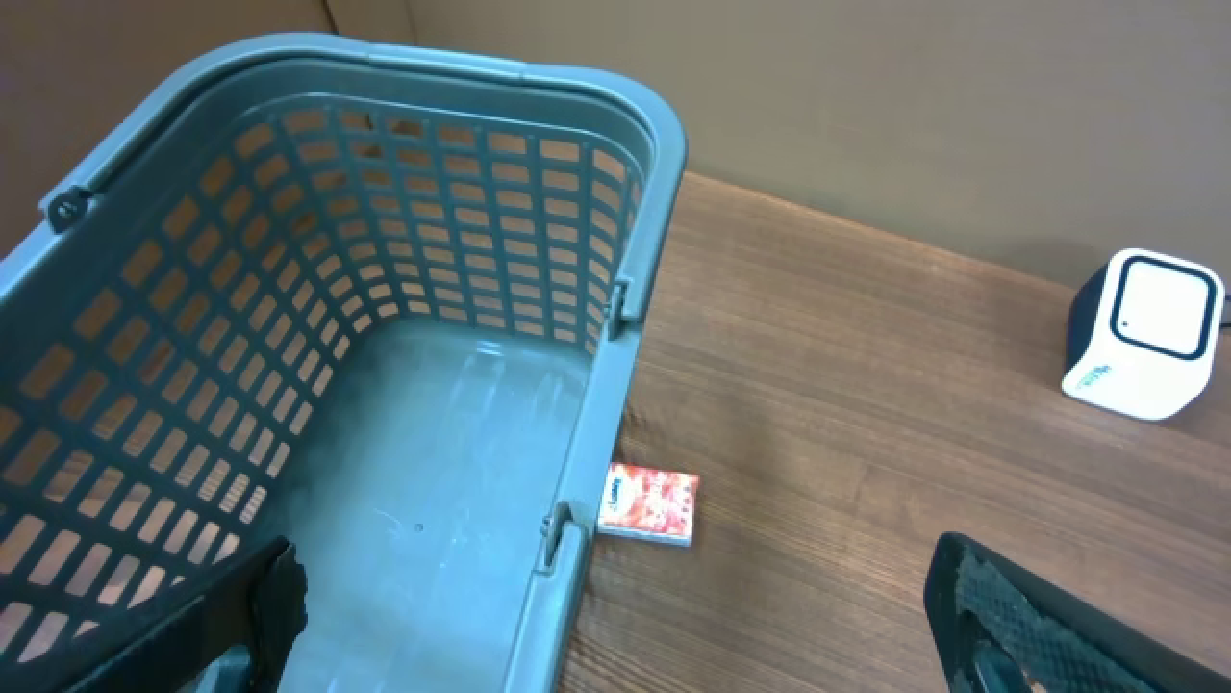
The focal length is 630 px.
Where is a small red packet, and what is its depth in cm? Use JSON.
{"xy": [649, 505], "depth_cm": 47.5}
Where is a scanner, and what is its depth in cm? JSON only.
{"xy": [1145, 335], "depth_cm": 51.7}
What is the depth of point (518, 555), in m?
0.467
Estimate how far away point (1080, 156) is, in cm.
55.1
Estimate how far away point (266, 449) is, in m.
0.470
